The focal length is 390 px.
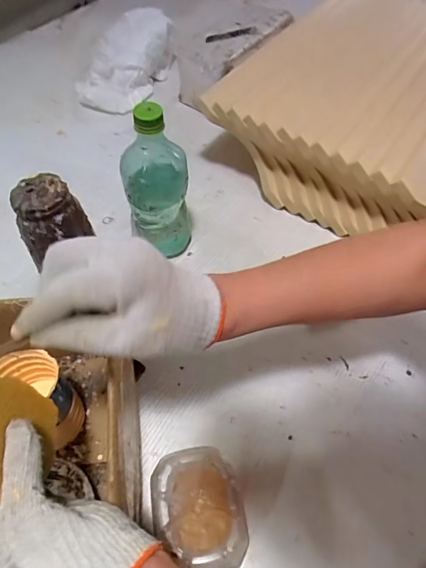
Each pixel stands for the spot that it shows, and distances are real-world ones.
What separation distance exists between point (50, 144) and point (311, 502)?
2.238 feet

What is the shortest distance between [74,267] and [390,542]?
36.8 cm

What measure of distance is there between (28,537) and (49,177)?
322 millimetres

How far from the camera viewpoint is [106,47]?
2.532ft

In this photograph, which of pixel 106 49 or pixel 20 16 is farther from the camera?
pixel 20 16

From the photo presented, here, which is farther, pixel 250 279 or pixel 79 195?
pixel 79 195

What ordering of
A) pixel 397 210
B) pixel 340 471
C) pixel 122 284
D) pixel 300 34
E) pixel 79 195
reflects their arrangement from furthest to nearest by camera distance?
pixel 300 34, pixel 79 195, pixel 397 210, pixel 340 471, pixel 122 284

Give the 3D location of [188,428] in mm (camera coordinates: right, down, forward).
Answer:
(-26, 152, 415)

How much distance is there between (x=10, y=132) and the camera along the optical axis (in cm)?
72.0

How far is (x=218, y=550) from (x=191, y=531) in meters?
0.025

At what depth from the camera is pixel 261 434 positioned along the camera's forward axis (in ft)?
1.355

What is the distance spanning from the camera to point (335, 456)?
0.402 m

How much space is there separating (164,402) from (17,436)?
7.89 inches

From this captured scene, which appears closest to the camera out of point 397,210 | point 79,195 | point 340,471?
point 340,471

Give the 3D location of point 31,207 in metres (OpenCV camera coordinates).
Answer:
(-0.178, -0.075, 0.385)

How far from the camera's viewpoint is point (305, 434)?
0.414 metres

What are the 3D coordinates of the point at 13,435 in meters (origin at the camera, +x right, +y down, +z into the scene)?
(-0.126, 0.096, 0.248)

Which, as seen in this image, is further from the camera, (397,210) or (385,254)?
(397,210)

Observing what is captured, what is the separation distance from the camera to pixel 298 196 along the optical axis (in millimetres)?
567

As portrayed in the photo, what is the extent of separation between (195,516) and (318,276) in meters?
0.221

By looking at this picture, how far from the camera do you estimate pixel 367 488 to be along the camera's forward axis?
387 millimetres

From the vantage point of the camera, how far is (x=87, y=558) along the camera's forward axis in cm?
21.2

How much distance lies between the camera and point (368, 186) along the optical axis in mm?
489
